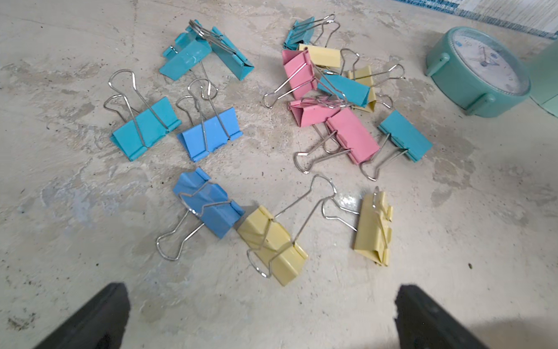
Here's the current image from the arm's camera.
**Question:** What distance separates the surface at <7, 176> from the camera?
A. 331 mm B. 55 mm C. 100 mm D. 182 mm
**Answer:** D. 182 mm

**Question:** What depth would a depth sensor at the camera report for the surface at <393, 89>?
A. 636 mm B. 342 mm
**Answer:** B. 342 mm

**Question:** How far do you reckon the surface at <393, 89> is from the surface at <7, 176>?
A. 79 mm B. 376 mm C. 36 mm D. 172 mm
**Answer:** B. 376 mm

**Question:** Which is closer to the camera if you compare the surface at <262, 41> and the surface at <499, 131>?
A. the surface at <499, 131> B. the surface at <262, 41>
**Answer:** B. the surface at <262, 41>

